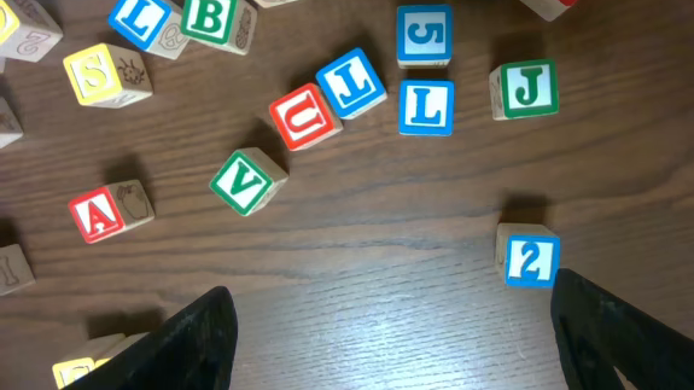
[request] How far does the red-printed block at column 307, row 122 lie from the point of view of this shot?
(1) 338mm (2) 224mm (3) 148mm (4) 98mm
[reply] 2
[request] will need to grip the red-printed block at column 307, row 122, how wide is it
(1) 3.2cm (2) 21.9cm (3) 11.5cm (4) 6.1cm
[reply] 1
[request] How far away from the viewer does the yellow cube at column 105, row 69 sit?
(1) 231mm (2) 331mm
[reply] 1
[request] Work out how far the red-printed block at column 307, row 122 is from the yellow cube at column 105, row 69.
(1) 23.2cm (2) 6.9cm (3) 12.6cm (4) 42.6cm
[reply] 3
